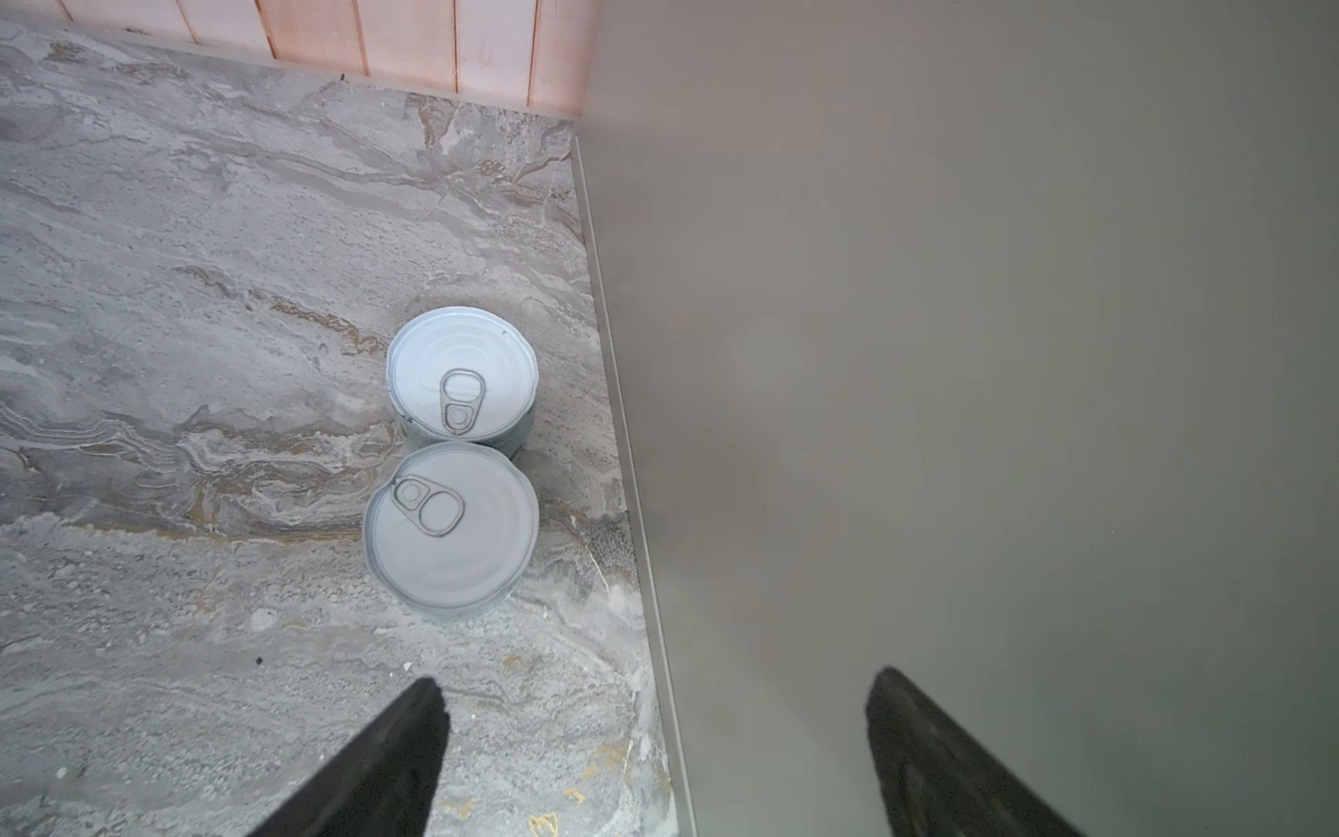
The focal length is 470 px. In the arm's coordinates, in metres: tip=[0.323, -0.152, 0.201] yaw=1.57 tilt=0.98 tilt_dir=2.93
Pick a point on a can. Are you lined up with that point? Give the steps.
Can: pixel (462, 370)
Where the gripper would land if lowered vertically: (544, 697)
Gap right in the image ~ -0.064 m
Gap up in the image ~ 0.143 m
Image right, in the arm's axes = (cos(yaw), sin(yaw)) = (cos(1.57), sin(1.57)) = (0.001, 1.000)
Image up, in the arm's axes = (-sin(yaw), cos(yaw)) = (-1.000, 0.001)
Move = gap right * image right + gap up * image up = -0.064 * (0.001, 1.000) + 0.143 * (-1.000, 0.001) = (-0.143, -0.064) m
Goal = tip + move = (0.323, -0.152) + (-0.143, -0.064) = (0.180, -0.216) m
Distance to move = sqrt((-0.143)**2 + (-0.064)**2) = 0.157 m
Lined up (within 0.02 m)? 0.157 >= 0.02, so no
